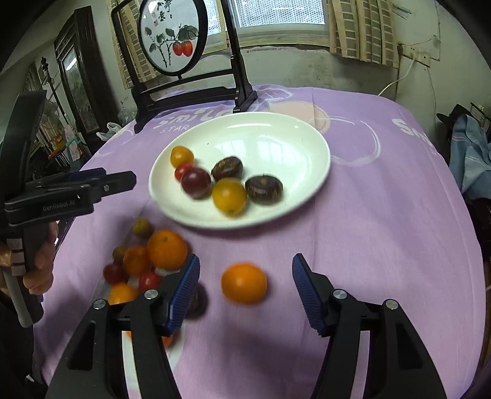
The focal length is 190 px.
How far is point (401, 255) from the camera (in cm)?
14.4
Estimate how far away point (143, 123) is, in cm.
50.0
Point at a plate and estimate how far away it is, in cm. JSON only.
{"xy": [276, 137], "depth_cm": 29.9}
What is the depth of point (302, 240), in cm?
18.7
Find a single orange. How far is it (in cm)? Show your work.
Pixel: (244, 283)
Endpoints: (220, 283), (268, 283)
Apparent size = 268 - 220 = 48 px
Physical size ≈ 3.9 cm
Distance from the camera = focal length × physical size / apparent size = 190 × 3.9 / 48 = 15.4 cm
